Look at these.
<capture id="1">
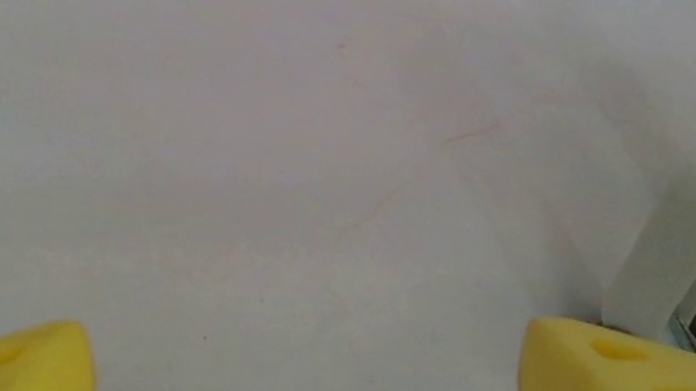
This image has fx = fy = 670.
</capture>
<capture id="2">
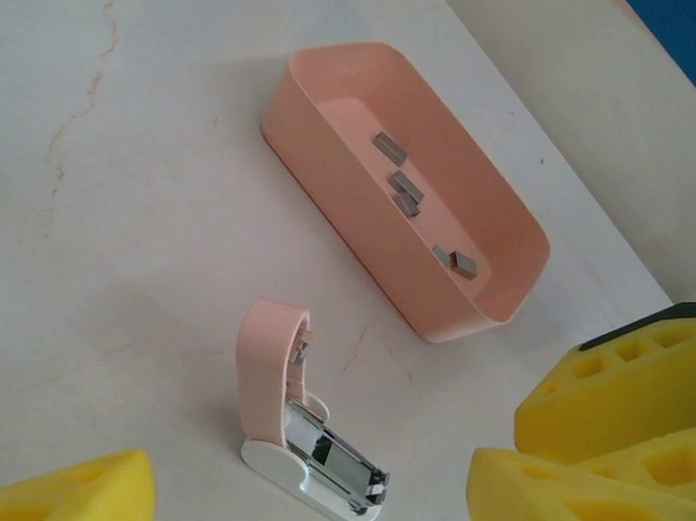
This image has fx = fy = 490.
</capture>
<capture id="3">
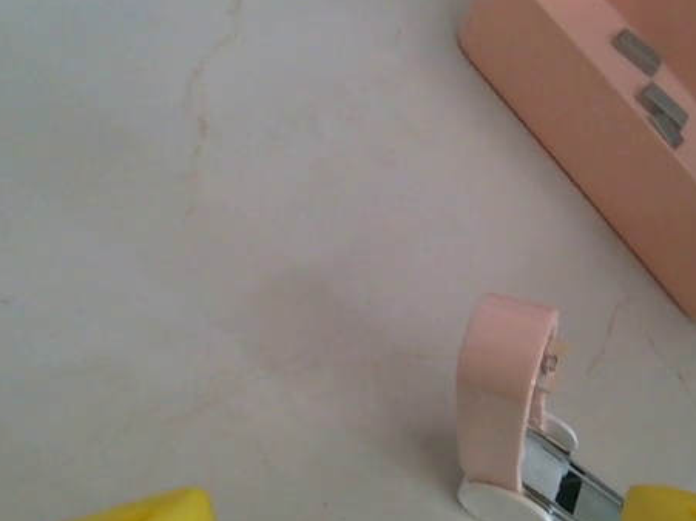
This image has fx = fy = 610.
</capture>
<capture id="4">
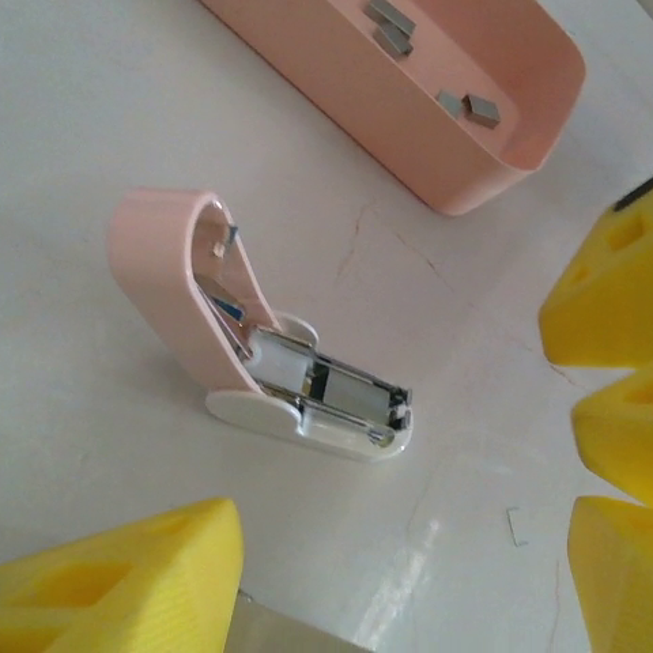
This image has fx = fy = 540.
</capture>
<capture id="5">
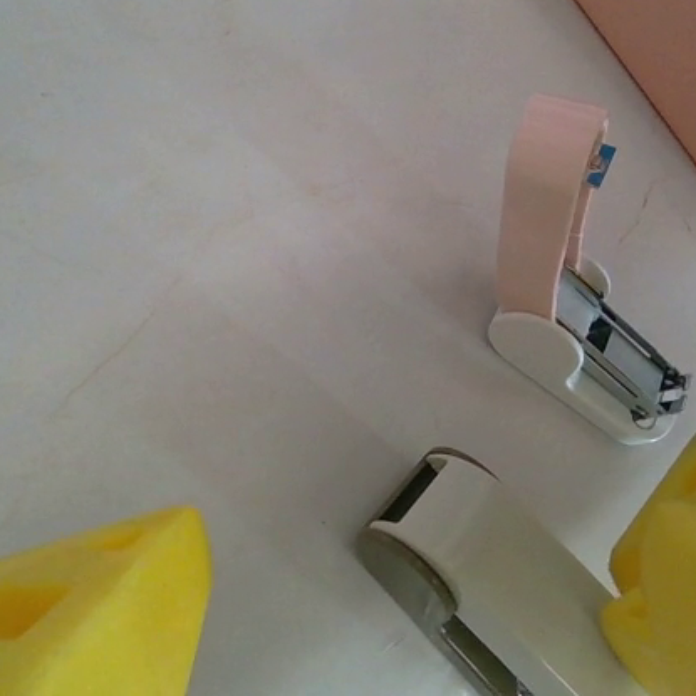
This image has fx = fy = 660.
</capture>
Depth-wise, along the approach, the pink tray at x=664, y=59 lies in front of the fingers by 0.181 metres.
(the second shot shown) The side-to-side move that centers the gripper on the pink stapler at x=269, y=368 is 0.011 metres to the left.
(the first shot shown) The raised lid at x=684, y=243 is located 0.115 metres from the end effector's fingertips.
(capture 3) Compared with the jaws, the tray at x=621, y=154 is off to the right.
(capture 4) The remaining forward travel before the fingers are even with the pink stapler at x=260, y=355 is 0.056 metres.
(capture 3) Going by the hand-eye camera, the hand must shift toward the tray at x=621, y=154 up.
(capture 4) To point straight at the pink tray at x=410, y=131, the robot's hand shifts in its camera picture up.
